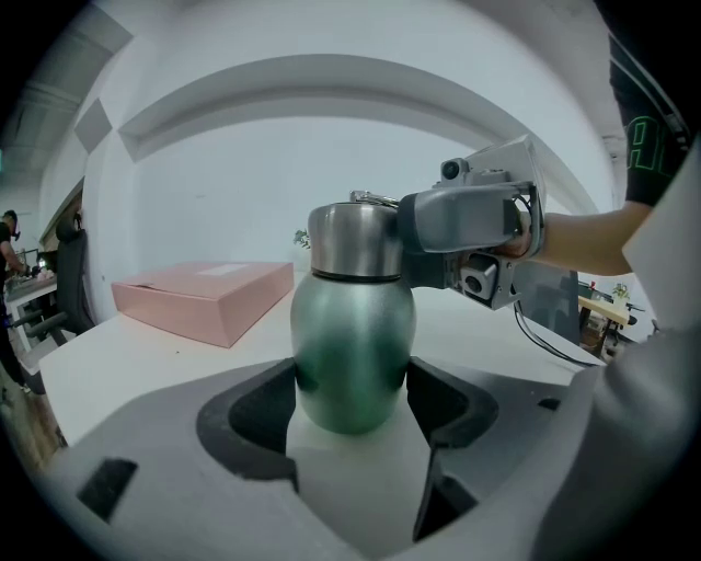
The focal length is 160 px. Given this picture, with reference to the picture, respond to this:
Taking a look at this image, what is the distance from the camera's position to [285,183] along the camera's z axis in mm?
488

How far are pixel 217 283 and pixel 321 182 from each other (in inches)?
18.27

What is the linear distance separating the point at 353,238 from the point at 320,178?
550mm

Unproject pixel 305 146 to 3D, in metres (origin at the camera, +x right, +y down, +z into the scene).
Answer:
(-0.153, -0.457, 0.463)

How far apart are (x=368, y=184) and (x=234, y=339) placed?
0.562 meters

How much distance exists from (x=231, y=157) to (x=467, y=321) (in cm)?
83.4

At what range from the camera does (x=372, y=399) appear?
71 mm

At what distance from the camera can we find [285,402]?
0.069 meters

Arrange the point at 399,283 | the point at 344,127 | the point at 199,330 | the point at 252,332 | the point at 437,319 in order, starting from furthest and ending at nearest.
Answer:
the point at 344,127 > the point at 437,319 > the point at 252,332 > the point at 199,330 > the point at 399,283

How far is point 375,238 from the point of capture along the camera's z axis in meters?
0.063

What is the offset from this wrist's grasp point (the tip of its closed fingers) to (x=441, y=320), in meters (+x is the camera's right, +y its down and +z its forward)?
(0.139, 0.012, 0.130)

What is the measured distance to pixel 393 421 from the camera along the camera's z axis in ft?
0.296

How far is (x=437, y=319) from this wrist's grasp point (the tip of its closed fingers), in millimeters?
188

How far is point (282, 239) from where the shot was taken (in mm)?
531

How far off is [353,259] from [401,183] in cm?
59.2

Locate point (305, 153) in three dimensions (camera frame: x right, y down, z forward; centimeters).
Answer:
(-15.2, -42.7, 47.0)

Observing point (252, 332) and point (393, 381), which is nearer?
point (393, 381)

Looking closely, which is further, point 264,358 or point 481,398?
point 264,358

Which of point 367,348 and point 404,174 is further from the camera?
point 404,174

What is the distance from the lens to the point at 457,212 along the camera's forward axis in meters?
0.056

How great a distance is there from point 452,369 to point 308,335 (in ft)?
0.221

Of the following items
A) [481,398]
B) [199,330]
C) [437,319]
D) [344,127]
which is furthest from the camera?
[344,127]

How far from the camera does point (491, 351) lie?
6.25 inches

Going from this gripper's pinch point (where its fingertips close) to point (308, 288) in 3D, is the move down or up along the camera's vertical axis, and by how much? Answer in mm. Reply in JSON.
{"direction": "up", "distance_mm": 49}

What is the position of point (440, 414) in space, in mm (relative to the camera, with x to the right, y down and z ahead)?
(39, 58, 54)

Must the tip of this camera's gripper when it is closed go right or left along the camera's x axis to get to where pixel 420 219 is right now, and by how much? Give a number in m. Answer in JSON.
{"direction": "right", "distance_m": 0.018}

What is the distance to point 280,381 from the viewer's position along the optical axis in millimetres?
67
